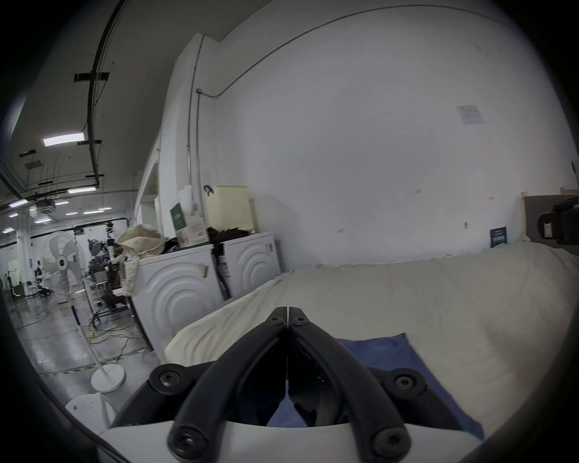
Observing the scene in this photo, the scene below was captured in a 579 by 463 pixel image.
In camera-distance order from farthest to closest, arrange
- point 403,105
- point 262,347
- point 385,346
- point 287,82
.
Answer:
point 287,82, point 403,105, point 385,346, point 262,347

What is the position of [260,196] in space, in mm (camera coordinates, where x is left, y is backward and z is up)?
(318, -1794, 379)

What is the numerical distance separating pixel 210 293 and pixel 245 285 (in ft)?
0.97

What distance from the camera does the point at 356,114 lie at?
1099 millimetres

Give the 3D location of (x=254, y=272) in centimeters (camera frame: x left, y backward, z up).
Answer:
(27.6, -131.7, -31.8)

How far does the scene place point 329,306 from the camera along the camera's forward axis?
2.195 feet

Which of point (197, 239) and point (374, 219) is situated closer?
point (197, 239)

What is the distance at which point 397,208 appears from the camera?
3.508 feet

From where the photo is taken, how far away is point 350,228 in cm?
129.5

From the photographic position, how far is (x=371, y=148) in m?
1.10

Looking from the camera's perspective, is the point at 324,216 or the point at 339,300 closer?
the point at 339,300

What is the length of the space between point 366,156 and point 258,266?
3.960 ft

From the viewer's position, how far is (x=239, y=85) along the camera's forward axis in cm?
178.9

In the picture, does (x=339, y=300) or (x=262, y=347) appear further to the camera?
(x=339, y=300)

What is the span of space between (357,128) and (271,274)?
142.3cm

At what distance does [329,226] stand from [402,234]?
58.4 centimetres

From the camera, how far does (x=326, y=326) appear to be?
1.747 ft

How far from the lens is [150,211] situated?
3.71m

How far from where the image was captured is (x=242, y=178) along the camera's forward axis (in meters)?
1.92

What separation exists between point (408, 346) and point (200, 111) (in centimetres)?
313.1

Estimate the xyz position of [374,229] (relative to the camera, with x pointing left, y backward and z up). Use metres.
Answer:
(-0.635, -1.183, 0.024)

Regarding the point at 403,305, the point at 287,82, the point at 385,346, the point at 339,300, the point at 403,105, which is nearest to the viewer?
the point at 385,346

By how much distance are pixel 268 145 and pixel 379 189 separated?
1168 millimetres
